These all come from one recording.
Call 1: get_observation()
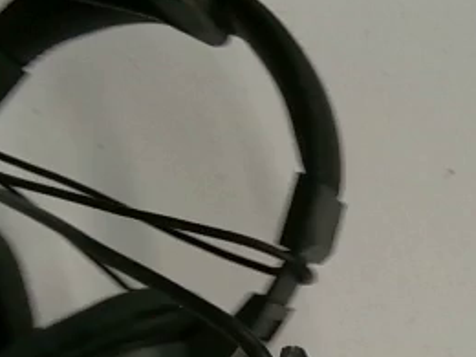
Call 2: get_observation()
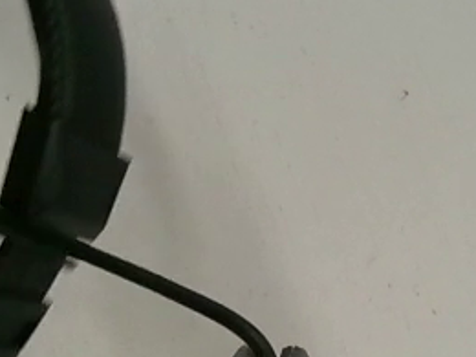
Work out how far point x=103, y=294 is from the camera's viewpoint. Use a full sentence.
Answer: In camera coordinates, point x=103, y=294 has a depth of 387 mm.
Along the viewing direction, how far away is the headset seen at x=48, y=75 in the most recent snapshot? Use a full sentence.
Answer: The picture puts the headset seen at x=48, y=75 in the most recent snapshot at a depth of 169 mm.
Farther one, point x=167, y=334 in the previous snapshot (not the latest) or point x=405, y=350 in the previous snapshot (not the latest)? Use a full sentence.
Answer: Of point x=167, y=334 in the previous snapshot (not the latest) and point x=405, y=350 in the previous snapshot (not the latest), the one sitting further away is point x=405, y=350 in the previous snapshot (not the latest).
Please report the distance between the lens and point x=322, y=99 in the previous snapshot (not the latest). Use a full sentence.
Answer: Point x=322, y=99 in the previous snapshot (not the latest) is at a depth of 244 mm.
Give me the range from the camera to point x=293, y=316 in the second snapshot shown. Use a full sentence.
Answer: Point x=293, y=316 in the second snapshot shown has a depth from the camera of 413 mm.
